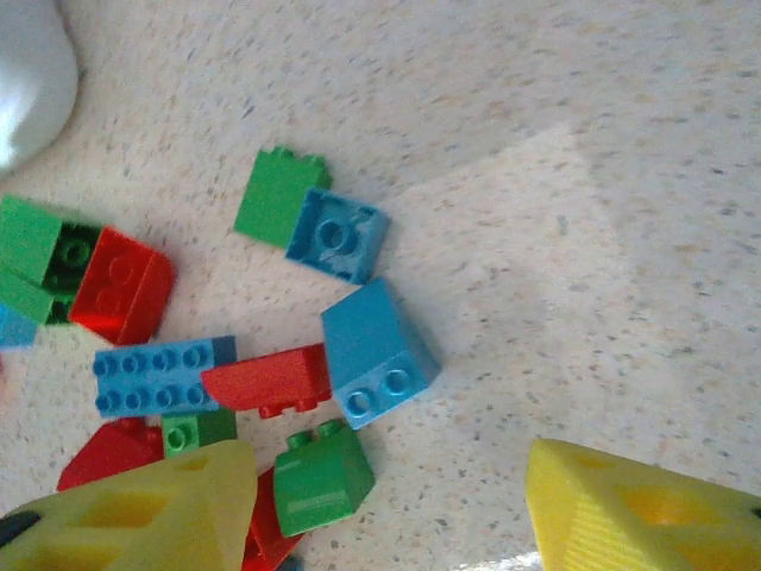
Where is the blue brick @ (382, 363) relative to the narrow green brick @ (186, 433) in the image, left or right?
Right.
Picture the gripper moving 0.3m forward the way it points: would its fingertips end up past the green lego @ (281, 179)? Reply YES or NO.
YES.
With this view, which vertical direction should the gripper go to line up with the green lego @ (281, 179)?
Up.
